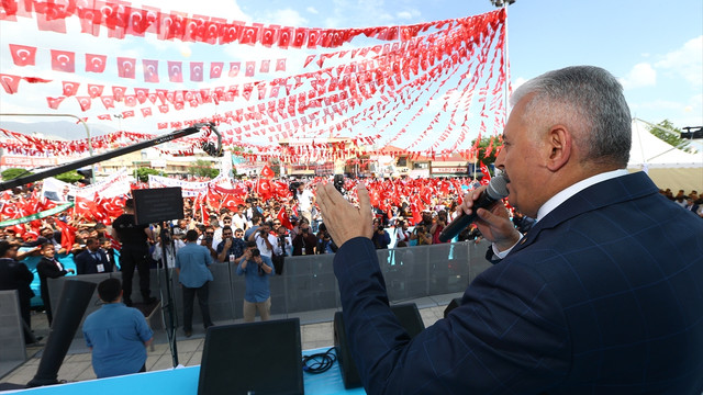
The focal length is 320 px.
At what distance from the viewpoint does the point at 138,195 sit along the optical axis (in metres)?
4.06

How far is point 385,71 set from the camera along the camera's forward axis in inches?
278

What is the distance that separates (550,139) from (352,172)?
4041 centimetres

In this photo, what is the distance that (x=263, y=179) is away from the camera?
14914 millimetres

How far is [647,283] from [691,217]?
377 millimetres

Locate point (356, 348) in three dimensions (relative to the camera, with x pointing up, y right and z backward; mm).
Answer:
(-403, 13, -847)

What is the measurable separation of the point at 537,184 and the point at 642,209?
9.0 inches

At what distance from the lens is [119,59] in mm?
4484

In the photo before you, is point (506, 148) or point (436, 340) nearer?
point (436, 340)

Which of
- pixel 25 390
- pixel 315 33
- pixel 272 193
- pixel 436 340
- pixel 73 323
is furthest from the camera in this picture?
pixel 272 193

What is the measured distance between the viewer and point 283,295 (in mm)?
6777

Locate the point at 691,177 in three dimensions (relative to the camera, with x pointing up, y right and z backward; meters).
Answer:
(1.09, 18.17, -16.95)

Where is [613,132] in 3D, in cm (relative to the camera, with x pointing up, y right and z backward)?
(17, 68, -82)

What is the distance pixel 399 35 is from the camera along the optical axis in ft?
19.6

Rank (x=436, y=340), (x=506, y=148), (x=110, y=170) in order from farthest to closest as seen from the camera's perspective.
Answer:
(x=110, y=170), (x=506, y=148), (x=436, y=340)

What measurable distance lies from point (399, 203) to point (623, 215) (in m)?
18.4

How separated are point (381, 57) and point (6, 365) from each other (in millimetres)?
8580

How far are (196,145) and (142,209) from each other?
51.4 ft

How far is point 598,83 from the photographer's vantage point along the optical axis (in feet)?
2.78

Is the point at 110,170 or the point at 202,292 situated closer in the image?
the point at 202,292

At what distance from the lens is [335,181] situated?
207 centimetres

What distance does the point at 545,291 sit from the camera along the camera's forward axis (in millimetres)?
613

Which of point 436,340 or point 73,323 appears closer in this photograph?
point 436,340
